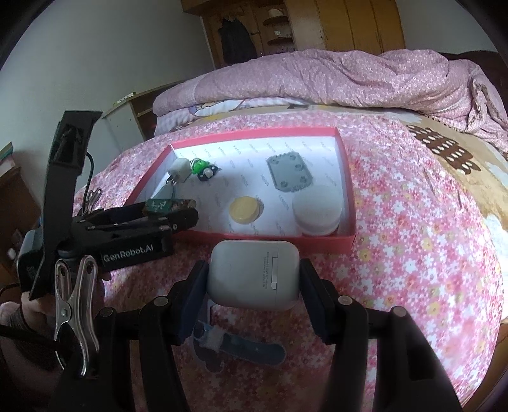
1. How much jaw opening does the tan disc near column 244, row 209 require?
3 cm
2. Let me check the distance from the tray near column 240, row 153 to the pink floral bedspread near column 387, row 271.
25 cm
